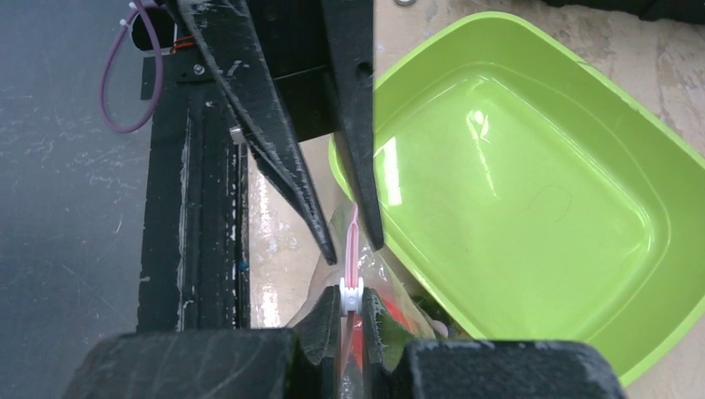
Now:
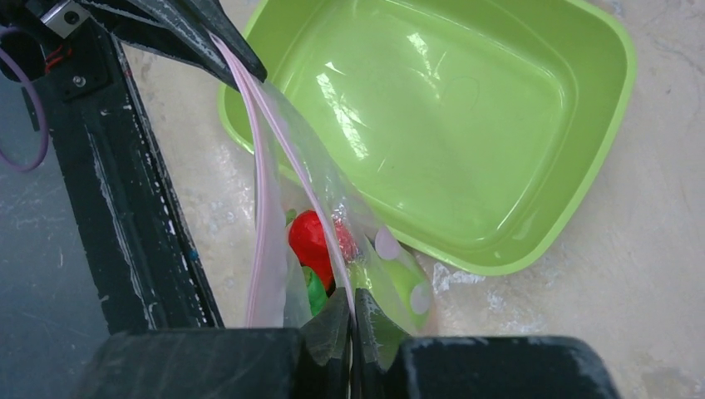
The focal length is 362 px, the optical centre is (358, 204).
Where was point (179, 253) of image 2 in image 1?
[232, 261]
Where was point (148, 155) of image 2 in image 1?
[234, 157]
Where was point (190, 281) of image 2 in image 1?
[233, 291]
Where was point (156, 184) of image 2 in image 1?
[233, 186]
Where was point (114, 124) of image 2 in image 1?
[214, 117]
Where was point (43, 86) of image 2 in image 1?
[164, 63]
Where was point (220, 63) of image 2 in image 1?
moved
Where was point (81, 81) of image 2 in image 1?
[201, 69]
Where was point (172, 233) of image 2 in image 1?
[232, 238]
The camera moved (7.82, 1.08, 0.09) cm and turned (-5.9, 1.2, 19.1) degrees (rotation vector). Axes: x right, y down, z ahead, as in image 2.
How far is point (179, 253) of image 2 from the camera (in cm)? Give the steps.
Same point in image 1: (232, 261)
Lens distortion: small
With the camera's turn undone = (232, 261) rotated by (5.9, -1.2, -19.1) degrees = (245, 263)
Parallax in x = 245 - 179 = 66 px
Pixels from centre = 245 - 358 = -113 px
Depth = (focal length * move right - pixels from centre * move ahead) / parallax = (362 * 7.82 - (-113) * 0.09) / 66 = (2830.84 - (-10.17)) / 66 = 2841.01 / 66 = 43.0 cm
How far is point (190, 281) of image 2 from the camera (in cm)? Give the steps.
Same point in image 1: (233, 291)
Lens distortion: small
With the camera's turn undone = (233, 291) rotated by (5.9, -1.2, -19.1) degrees = (257, 290)
Parallax in x = 257 - 190 = 67 px
Pixels from centre = 257 - 358 = -101 px
Depth = (focal length * move right - pixels from centre * move ahead) / parallax = (362 * 7.82 - (-101) * 0.09) / 67 = (2830.84 - (-9.09)) / 67 = 2839.93 / 67 = 42.4 cm
